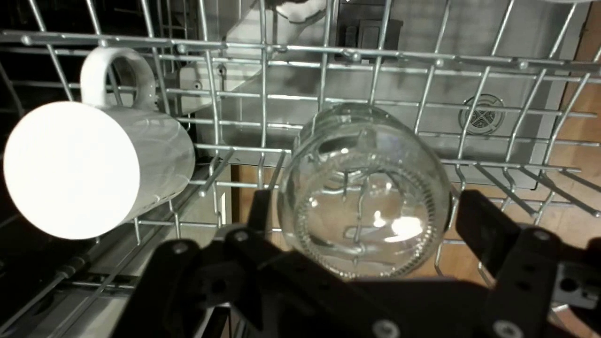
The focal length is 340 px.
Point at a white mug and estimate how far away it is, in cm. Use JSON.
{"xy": [71, 169], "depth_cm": 20.1}
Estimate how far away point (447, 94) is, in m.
0.283
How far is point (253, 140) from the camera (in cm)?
30.7
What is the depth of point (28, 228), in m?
0.336
